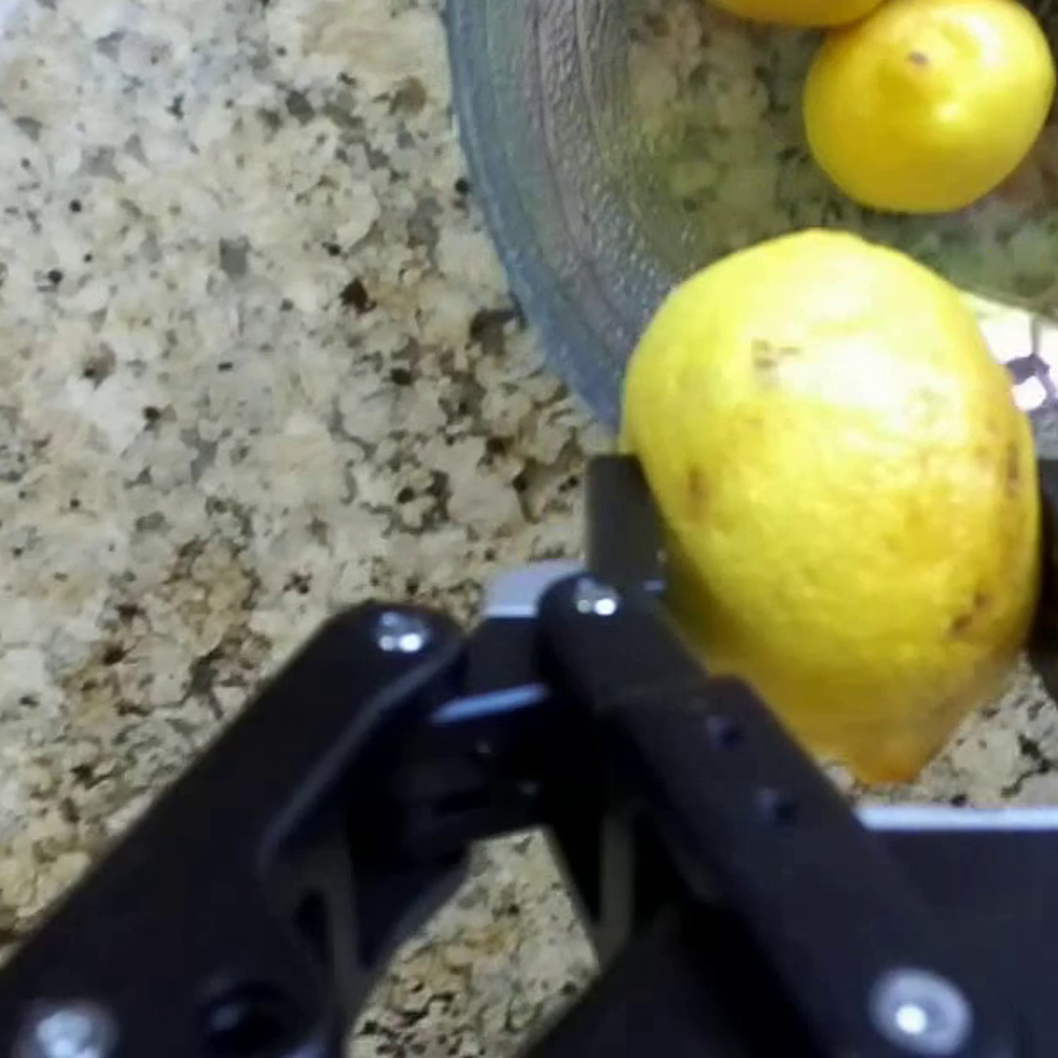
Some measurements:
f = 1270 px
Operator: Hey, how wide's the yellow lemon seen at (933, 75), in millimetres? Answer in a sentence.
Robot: The true width of the yellow lemon seen at (933, 75) is 62 millimetres.
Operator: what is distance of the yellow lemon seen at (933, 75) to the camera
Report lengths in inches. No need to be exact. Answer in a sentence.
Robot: The range from the camera to the yellow lemon seen at (933, 75) is 12 inches.
